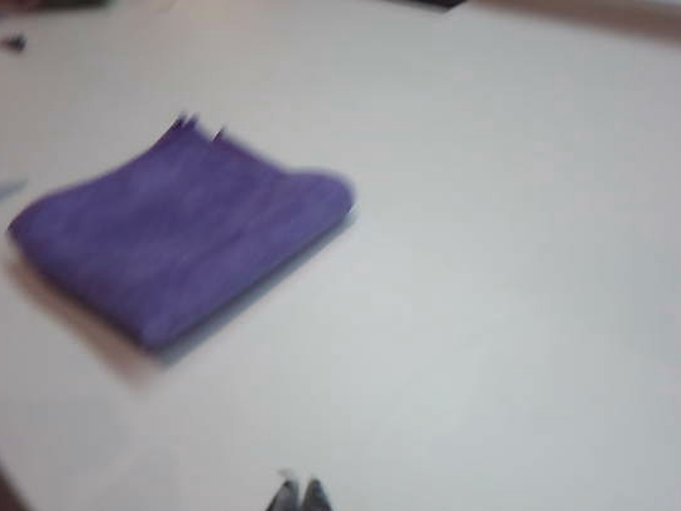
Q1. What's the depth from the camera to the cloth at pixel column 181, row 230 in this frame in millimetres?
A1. 345 millimeters

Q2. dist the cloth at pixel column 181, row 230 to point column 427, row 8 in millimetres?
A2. 444 millimeters

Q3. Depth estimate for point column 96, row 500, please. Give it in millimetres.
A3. 234 millimeters

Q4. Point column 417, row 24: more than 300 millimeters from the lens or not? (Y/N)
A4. Y

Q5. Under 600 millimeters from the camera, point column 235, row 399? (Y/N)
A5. Y

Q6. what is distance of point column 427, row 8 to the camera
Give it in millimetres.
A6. 648 millimeters

